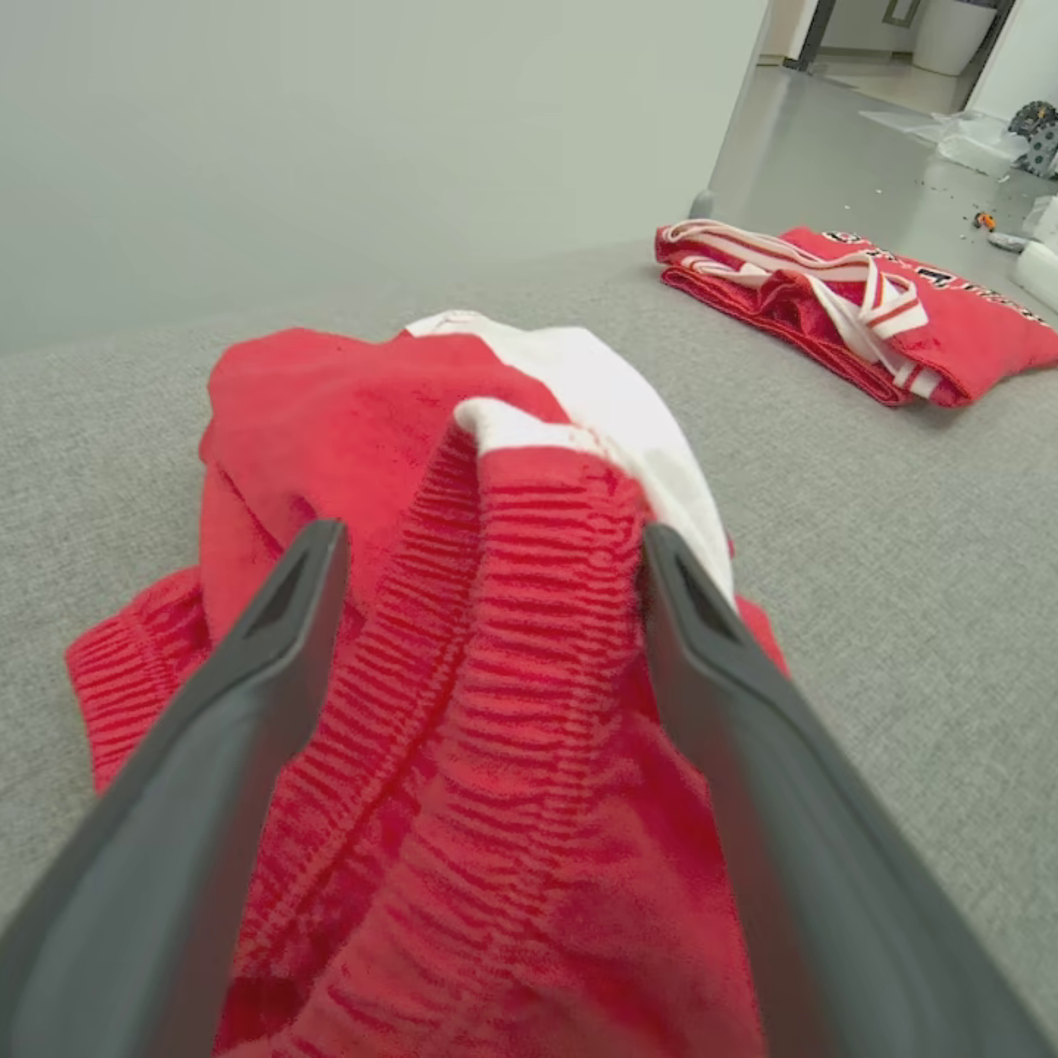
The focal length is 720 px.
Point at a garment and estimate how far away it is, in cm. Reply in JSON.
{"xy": [922, 335], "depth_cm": 32.6}
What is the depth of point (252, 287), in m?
0.67
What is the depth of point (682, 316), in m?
0.38
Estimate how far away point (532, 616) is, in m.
0.10
